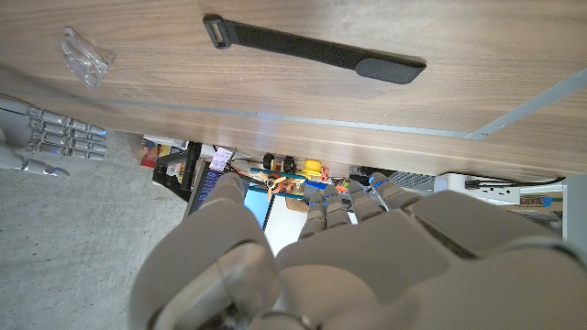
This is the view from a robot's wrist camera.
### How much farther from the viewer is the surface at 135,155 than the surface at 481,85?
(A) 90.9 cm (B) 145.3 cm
A

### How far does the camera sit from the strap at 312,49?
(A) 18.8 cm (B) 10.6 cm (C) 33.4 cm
A

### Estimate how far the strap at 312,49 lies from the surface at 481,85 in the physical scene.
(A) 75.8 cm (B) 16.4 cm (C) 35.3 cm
B

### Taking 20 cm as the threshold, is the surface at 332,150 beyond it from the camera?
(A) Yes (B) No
A

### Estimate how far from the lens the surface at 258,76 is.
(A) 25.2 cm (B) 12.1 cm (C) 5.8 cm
A

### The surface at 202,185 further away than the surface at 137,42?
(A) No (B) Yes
B

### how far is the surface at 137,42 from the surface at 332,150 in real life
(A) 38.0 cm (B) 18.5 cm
A

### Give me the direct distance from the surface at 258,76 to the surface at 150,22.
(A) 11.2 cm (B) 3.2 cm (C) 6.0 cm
A

